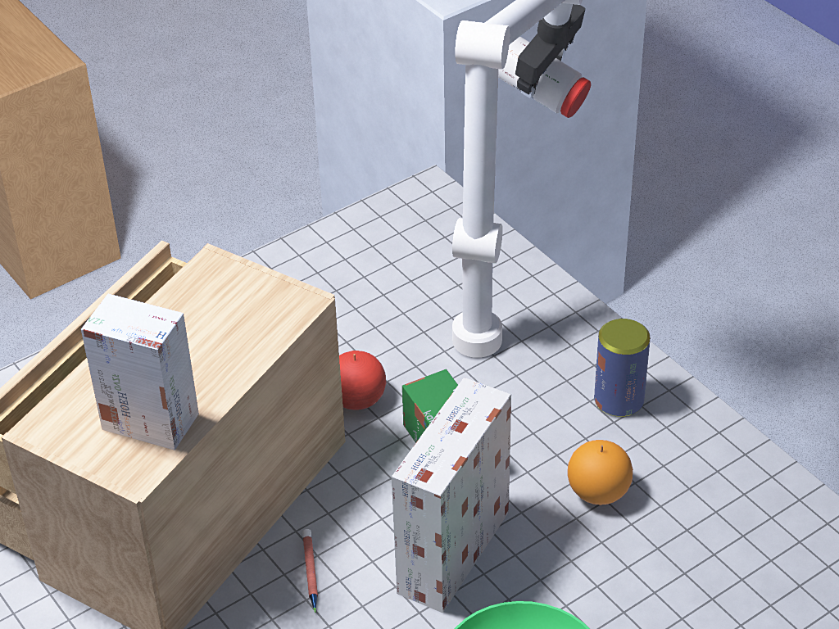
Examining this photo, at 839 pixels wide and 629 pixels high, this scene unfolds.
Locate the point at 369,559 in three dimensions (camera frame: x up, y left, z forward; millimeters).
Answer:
(-298, 61, 2117)

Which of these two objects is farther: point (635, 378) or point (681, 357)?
point (681, 357)

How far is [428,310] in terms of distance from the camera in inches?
96.10

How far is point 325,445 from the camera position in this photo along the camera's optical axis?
221.2 centimetres

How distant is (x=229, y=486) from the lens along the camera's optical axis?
202.0cm

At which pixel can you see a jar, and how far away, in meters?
[551,84], 2.607 meters

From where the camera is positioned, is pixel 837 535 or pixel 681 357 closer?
pixel 837 535

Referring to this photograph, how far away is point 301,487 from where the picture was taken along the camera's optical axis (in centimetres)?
219.2

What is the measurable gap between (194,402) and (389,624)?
0.360 metres

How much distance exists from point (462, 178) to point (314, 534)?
115.4cm

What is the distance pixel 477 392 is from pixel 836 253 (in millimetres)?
1951

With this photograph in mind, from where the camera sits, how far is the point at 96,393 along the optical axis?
6.221ft

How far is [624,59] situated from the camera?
3.250m

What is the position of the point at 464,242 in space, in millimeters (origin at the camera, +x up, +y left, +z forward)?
(93, -58, 2245)

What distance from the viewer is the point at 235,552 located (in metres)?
2.095

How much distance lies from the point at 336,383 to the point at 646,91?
7.356 feet

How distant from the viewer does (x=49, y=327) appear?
3653 mm

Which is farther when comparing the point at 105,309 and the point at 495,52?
the point at 495,52
